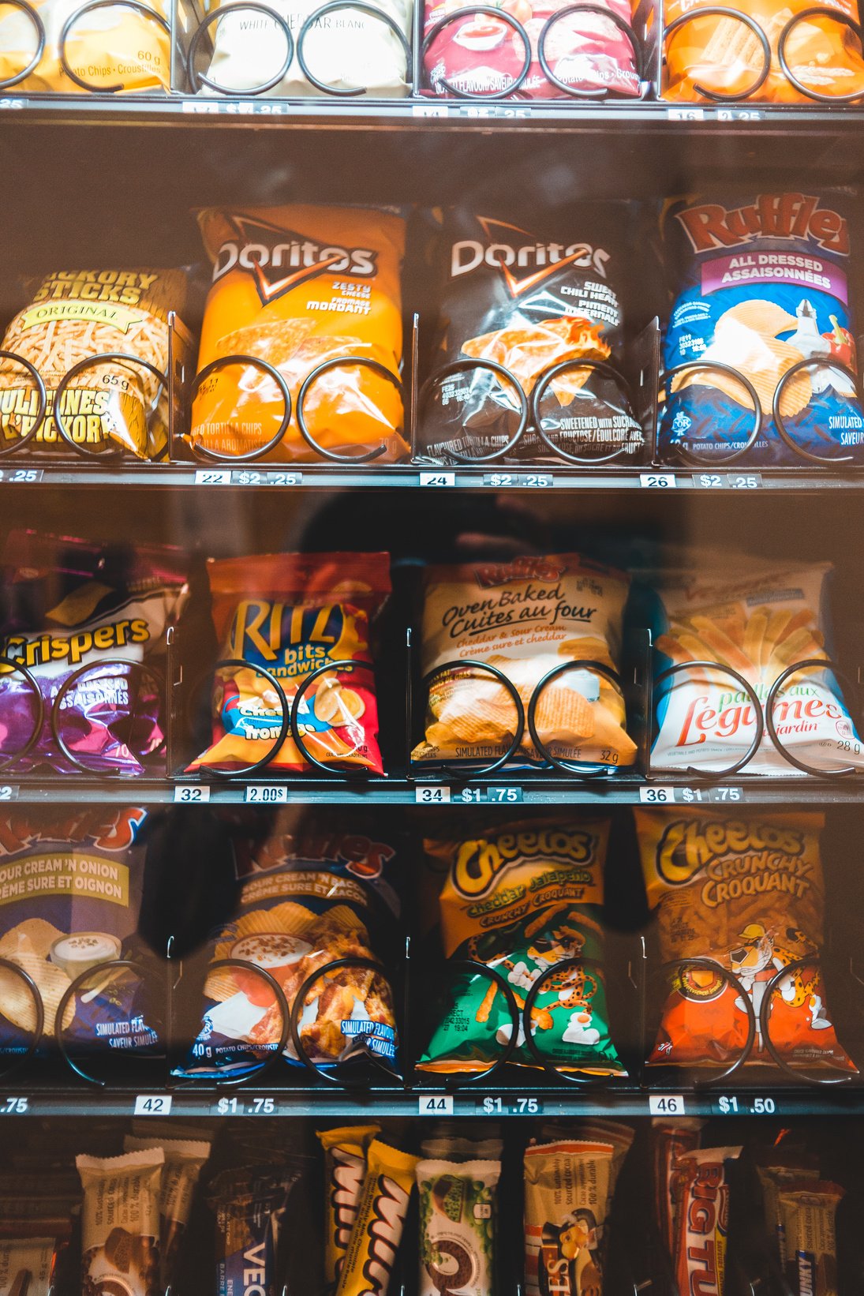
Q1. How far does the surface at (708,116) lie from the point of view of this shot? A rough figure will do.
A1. 76 cm

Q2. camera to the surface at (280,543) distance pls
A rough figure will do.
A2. 84 cm

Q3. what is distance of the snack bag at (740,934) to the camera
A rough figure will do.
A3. 81 cm

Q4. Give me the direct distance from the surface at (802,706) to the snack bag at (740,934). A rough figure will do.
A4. 18 cm

